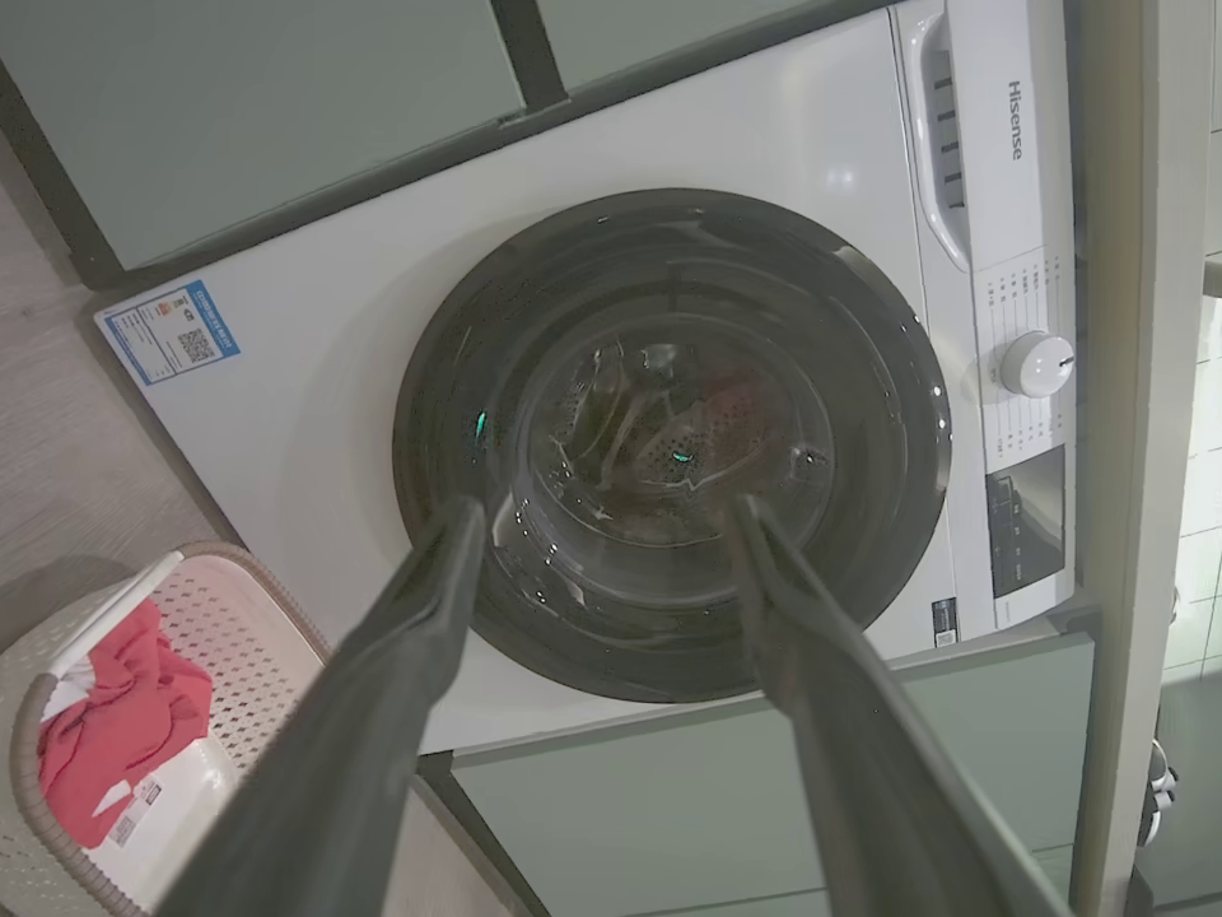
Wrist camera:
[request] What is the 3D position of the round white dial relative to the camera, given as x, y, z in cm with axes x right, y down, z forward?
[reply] [34.6, -5.6, 52.4]
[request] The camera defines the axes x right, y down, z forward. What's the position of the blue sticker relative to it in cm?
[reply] [-40.5, -9.3, 55.3]
